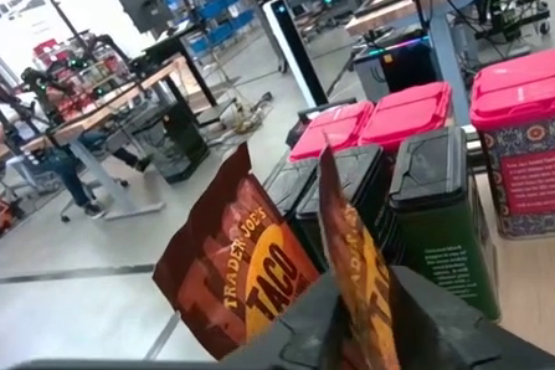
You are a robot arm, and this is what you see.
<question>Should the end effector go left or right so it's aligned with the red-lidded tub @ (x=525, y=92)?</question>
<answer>right</answer>
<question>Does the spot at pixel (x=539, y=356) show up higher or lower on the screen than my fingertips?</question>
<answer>lower</answer>
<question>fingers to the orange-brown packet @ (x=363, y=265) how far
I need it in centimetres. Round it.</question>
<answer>1</answer>
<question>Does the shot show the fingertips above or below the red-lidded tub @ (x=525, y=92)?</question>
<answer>below</answer>
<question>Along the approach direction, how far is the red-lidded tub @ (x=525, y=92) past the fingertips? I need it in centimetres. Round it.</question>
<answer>10</answer>
